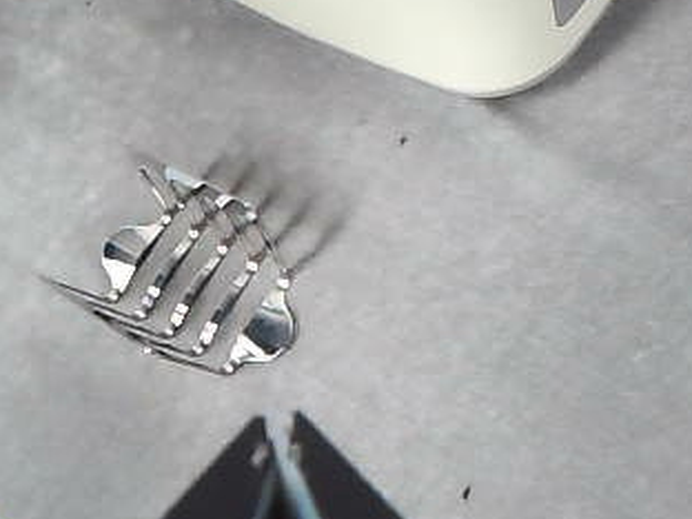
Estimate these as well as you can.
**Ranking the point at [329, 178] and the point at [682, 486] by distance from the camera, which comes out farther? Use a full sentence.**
Measured from the camera, the farther of the point at [329, 178] and the point at [682, 486] is the point at [329, 178].

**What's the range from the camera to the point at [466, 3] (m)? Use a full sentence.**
The distance between the lens and the point at [466, 3] is 0.382 m.

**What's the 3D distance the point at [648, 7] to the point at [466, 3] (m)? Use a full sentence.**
The distance from the point at [648, 7] to the point at [466, 3] is 0.121 m.

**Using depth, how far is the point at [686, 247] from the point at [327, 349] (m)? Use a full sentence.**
Going straight from the point at [686, 247] to the point at [327, 349] covers 0.156 m.

